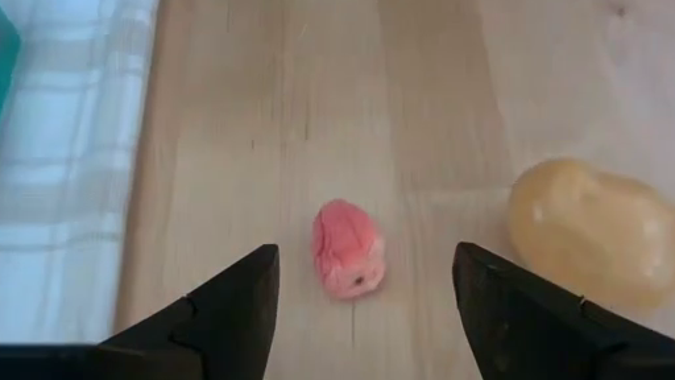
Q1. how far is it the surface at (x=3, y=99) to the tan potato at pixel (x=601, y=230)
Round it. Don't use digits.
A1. Twenty-five centimetres.

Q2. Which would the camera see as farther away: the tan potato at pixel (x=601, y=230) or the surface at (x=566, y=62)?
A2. The surface at (x=566, y=62).

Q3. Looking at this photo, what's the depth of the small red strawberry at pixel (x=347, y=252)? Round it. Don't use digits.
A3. Fourteen centimetres.

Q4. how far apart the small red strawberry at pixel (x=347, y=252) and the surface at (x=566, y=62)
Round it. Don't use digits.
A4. Fourteen centimetres.

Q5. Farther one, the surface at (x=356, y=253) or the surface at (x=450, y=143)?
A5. The surface at (x=450, y=143).

